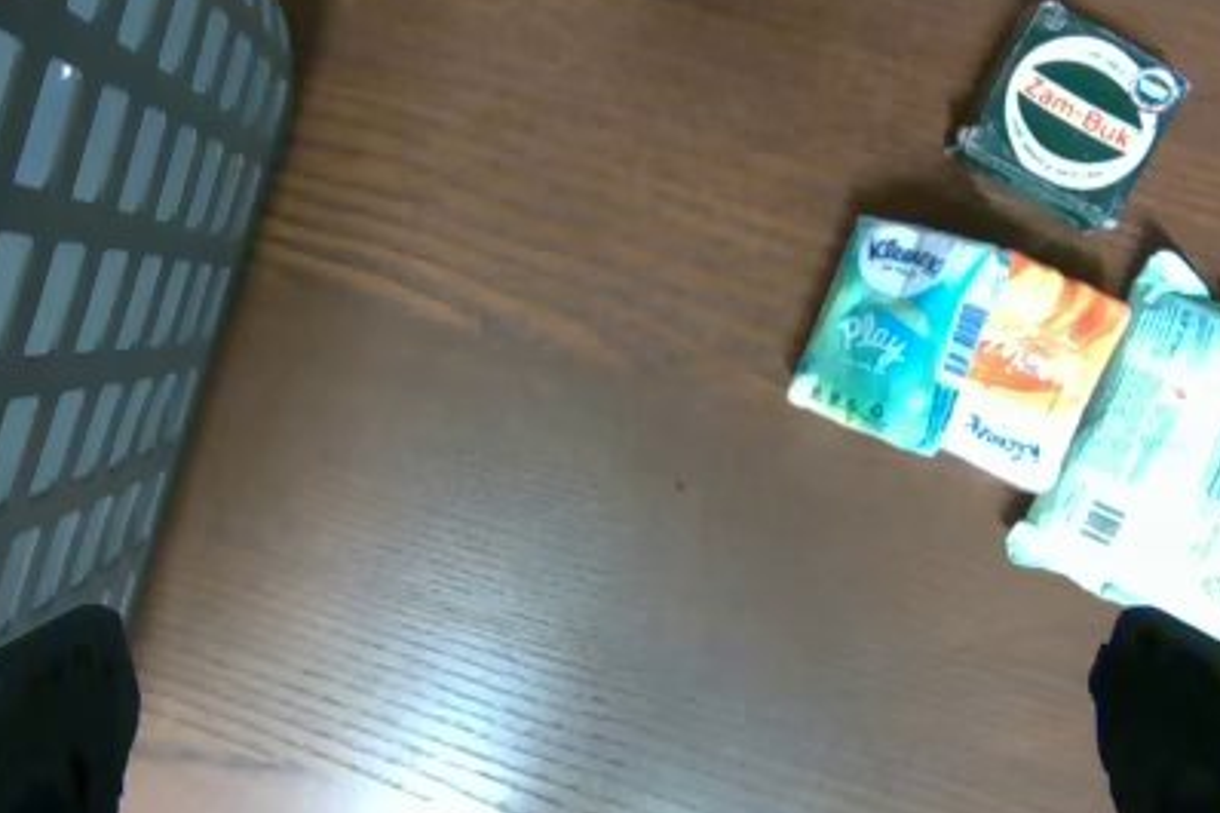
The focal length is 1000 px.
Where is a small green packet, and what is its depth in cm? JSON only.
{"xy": [1083, 96], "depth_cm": 35.8}
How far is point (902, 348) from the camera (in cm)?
34.1
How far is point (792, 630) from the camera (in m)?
0.377
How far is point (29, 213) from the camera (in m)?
0.211
